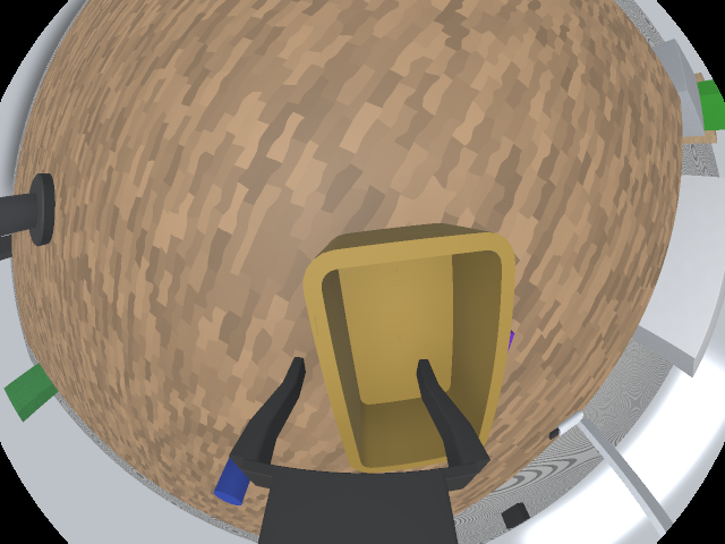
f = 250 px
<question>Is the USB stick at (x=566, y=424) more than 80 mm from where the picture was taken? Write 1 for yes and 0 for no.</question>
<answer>1</answer>
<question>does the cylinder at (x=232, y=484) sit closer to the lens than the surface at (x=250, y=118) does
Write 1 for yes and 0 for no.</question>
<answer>0</answer>
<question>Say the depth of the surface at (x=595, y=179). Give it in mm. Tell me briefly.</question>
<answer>The depth at the surface at (x=595, y=179) is 121 mm.</answer>
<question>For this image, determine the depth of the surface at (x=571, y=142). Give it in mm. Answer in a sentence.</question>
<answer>In this image, the depth of the surface at (x=571, y=142) is roughly 115 mm.</answer>
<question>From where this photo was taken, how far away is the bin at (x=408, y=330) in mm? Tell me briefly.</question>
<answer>The bin at (x=408, y=330) is at a depth of 142 mm.</answer>
